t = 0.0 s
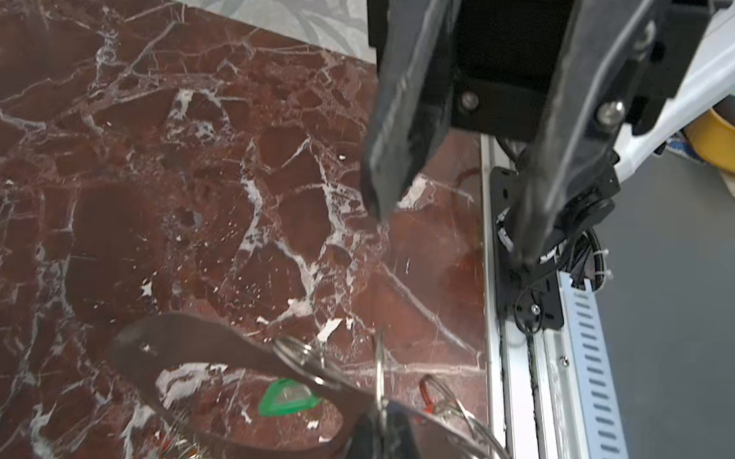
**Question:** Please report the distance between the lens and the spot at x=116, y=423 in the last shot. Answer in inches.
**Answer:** 13.0 inches or so.

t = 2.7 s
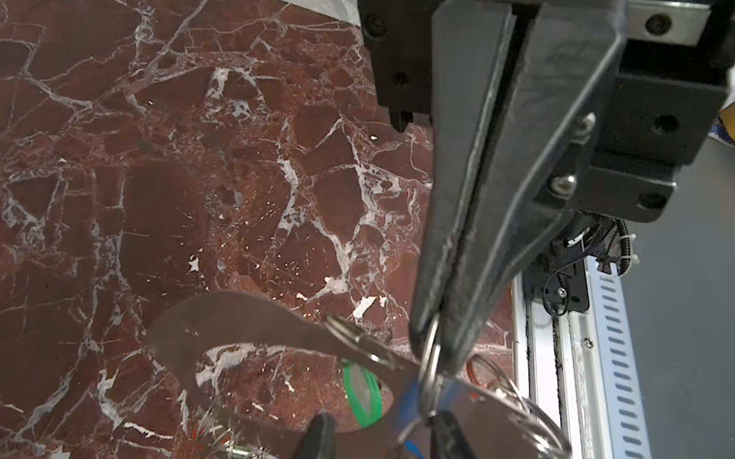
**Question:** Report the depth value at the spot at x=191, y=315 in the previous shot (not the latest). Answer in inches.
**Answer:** It's 14.8 inches away.

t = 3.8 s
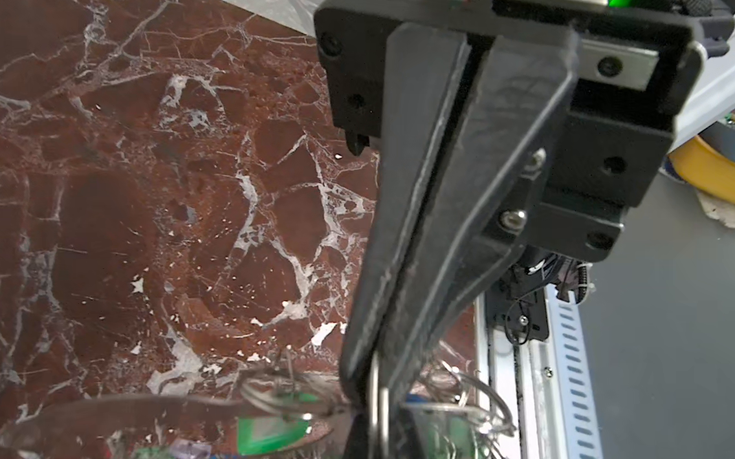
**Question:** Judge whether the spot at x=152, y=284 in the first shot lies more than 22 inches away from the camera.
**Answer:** No.

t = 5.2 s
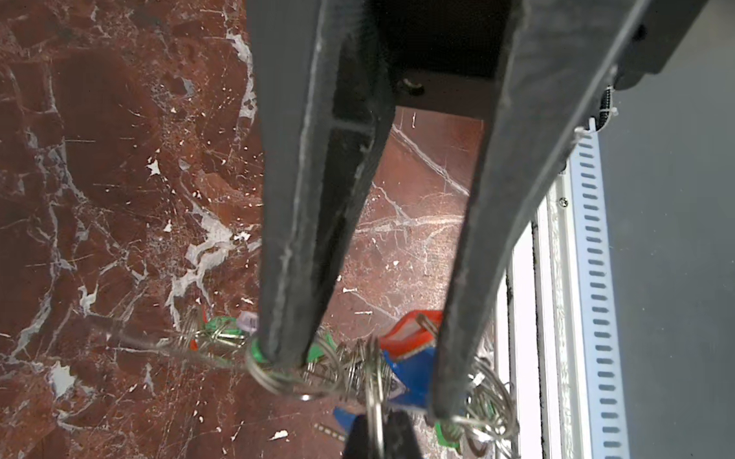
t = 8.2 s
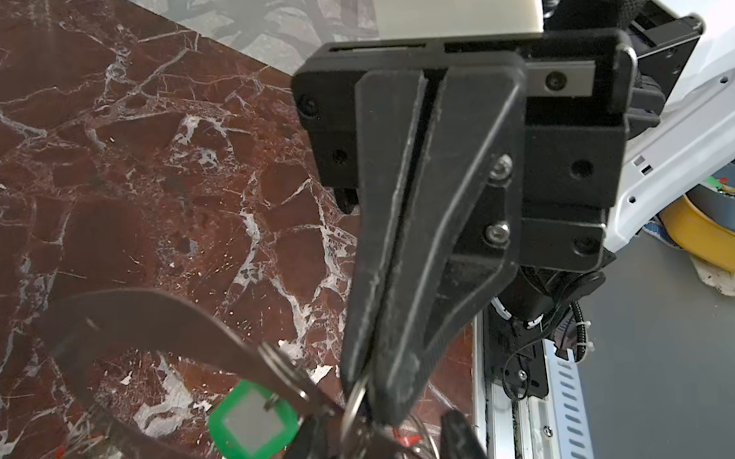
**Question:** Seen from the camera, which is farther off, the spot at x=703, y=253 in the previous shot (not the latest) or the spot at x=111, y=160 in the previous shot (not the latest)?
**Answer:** The spot at x=703, y=253 in the previous shot (not the latest), by depth.

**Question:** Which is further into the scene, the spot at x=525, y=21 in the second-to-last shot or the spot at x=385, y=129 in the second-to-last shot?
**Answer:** The spot at x=385, y=129 in the second-to-last shot is deeper.

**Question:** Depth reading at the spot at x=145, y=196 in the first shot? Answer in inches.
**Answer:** Approximately 17.0 inches.

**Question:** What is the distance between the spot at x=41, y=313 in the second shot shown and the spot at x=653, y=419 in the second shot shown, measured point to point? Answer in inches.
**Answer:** Around 21.4 inches.

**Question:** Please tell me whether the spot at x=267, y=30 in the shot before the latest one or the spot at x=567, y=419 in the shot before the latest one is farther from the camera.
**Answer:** The spot at x=567, y=419 in the shot before the latest one lies farther out.

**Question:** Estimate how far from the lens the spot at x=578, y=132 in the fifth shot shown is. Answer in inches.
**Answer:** Estimated at 5.1 inches.

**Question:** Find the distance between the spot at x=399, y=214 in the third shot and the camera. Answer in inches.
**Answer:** Depth: 3.6 inches.

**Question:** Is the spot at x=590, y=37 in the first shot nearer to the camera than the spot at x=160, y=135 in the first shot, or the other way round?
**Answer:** The spot at x=590, y=37 in the first shot sits closer.

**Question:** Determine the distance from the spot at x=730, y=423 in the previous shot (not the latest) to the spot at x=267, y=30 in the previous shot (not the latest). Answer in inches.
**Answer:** Best guess: 22.0 inches.

